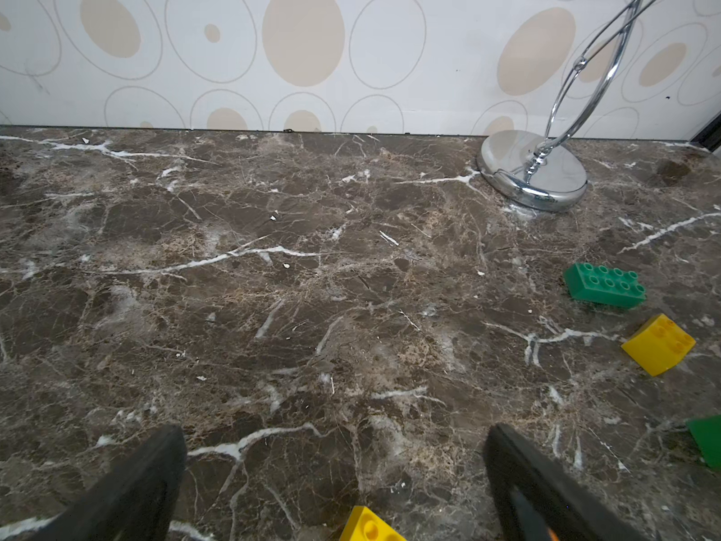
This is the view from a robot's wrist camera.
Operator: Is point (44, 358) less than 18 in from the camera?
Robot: Yes
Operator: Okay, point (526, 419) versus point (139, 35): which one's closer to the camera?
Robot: Point (526, 419)
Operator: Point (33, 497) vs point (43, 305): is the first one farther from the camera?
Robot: No
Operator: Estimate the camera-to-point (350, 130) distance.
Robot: Around 18.9 in
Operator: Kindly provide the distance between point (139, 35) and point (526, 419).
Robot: Around 21.6 in
